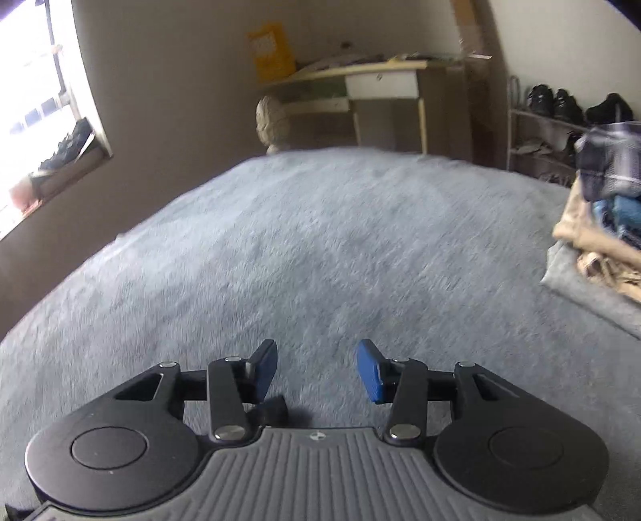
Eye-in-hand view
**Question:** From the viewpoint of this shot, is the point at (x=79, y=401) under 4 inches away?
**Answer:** no

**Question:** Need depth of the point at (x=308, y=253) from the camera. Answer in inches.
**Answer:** Its depth is about 11.7 inches.

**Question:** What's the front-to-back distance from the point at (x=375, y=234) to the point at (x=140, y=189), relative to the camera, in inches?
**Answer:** Just about 27.2 inches.

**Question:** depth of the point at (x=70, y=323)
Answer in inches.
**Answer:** Around 12.0 inches.

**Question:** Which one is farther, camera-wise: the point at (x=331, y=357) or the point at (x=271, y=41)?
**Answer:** Probably the point at (x=271, y=41).

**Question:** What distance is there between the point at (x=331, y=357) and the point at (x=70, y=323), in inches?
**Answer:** Approximately 14.5 inches.

